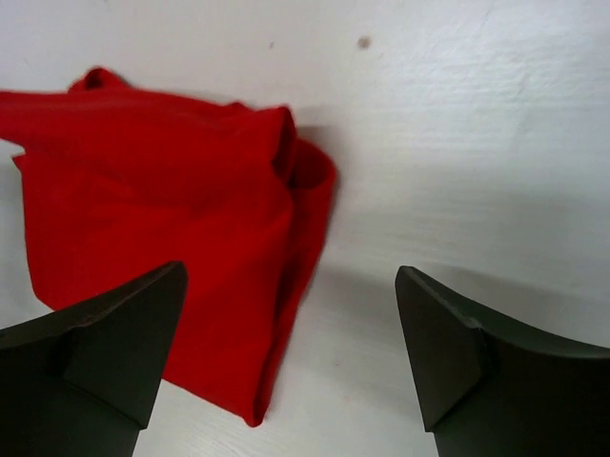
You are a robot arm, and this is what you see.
Tell me the distance from the camera to the point at (18, 327). Report lengths in cm. Format: JSON
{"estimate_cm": 8.4}
Distance, the point at (137, 13) to the point at (468, 244), in cm? Format: JSON
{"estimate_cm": 27.3}
Is the point at (458, 175) less than 8 centimeters away from where the picture was taken? Format: JSON
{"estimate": false}
The point at (404, 371) is how far from the camera, in cm? Format: JSON
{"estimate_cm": 20.9}
Is the point at (137, 13) farther from the camera than the point at (544, 287)? Format: JSON
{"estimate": true}
